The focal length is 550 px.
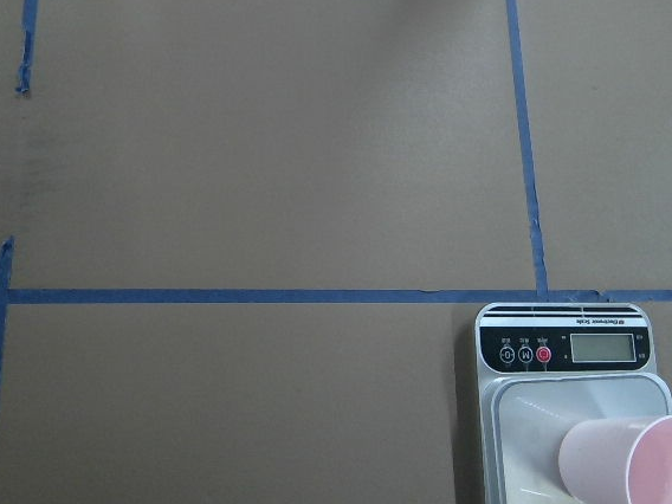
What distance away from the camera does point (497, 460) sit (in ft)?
1.242

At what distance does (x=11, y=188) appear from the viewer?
387 mm

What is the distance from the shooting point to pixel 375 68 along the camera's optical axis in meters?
0.456

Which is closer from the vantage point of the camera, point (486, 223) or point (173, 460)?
point (173, 460)

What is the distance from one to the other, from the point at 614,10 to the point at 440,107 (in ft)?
0.687

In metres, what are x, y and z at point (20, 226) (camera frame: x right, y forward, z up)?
(-0.221, 0.383, 0.018)

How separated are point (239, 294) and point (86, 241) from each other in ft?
0.372

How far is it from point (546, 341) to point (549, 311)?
0.91 inches

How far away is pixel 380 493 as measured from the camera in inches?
15.45

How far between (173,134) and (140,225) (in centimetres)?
7.4

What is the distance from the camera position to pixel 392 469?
397mm

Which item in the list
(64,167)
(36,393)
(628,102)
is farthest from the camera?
(628,102)

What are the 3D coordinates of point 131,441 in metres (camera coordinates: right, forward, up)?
(-0.137, 0.370, -0.127)

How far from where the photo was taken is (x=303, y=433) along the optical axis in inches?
15.40

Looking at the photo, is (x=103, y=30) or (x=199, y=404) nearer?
(x=199, y=404)

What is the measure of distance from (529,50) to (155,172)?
33.8 centimetres

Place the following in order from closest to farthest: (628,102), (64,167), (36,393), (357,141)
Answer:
(36,393) < (64,167) < (357,141) < (628,102)

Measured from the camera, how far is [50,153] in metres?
0.396

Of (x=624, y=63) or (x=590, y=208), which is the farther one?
(x=624, y=63)

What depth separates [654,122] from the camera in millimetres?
496

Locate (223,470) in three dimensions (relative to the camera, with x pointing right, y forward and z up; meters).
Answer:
(-0.077, 0.377, -0.149)

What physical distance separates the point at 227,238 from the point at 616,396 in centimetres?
30.8

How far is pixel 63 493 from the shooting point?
1.171ft
